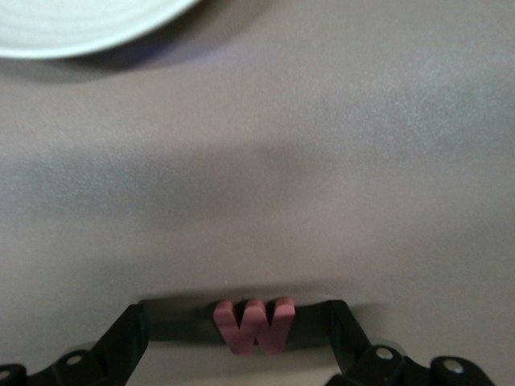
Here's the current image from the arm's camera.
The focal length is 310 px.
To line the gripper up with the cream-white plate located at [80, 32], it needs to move 5.7 cm to the left.
